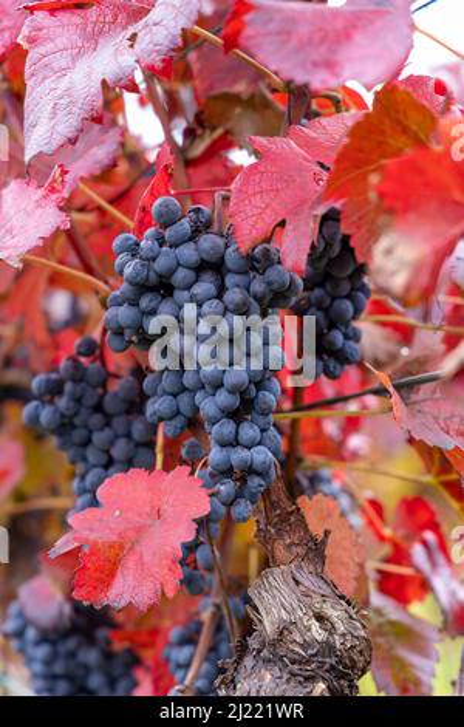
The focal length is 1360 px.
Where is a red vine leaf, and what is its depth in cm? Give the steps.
Position in the image: (371, 158)
Edge pixels: (347, 232), (404, 88)
Apparent size = √((404 - 347)² + (232 - 88)²) = 155 px
Physical size ≈ 6.9 cm
Distance = focal length · physical size / apparent size = 1360 · 6.9 / 155 = 60.5 cm
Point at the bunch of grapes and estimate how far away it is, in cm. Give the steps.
Position in the image: (223, 382)
Edge pixels: (167, 197), (248, 515)
Apparent size = √((248 - 167)² + (515 - 197)²) = 328 px
Physical size ≈ 16.5 cm
Distance = focal length · physical size / apparent size = 1360 · 16.5 / 328 = 68.4 cm
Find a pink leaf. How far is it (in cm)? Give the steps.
Position in the image: (135, 537)
Edge pixels: (84, 600), (189, 469)
Apparent size = √((189 - 84)² + (600 - 469)²) = 168 px
Physical size ≈ 8.4 cm
Distance = focal length · physical size / apparent size = 1360 · 8.4 / 168 = 68.0 cm
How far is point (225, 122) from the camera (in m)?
0.87
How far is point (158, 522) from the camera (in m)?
0.68
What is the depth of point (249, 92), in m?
0.85
